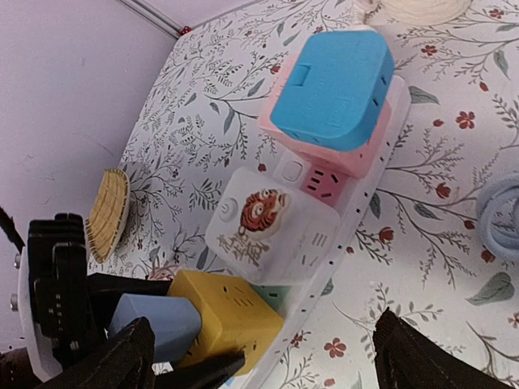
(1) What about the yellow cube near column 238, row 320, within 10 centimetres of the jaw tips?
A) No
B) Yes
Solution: B)
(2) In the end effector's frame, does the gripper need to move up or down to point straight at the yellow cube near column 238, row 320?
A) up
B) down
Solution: B)
